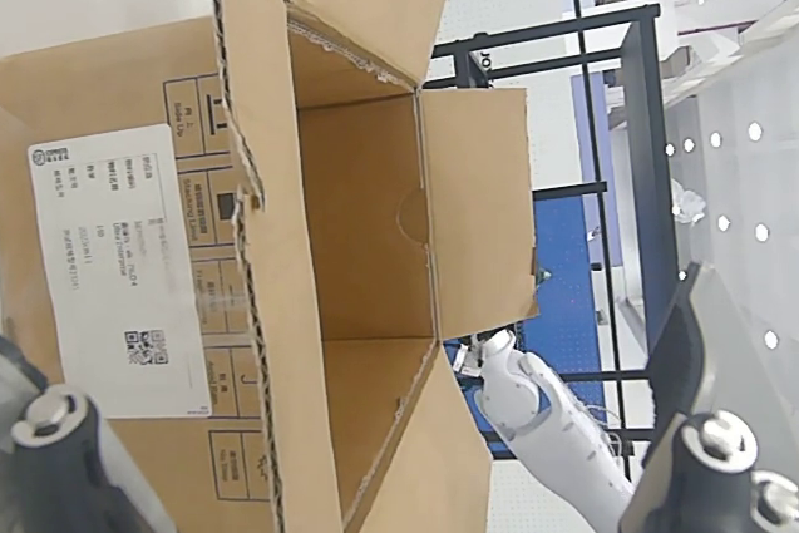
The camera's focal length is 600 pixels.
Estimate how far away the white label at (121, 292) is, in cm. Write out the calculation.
Real size ≈ 12.8 cm
Edges: (98, 135), (140, 416)
Size in pixels = sqrt((140 - 98)^2 + (416 - 135)^2) = 284 px
Depth = focal length * real size / size in pixels = 600 * 12.8 / 284 = 27.0 cm
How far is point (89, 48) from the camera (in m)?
0.258
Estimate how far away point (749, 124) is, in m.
5.668
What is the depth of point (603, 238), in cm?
328.9
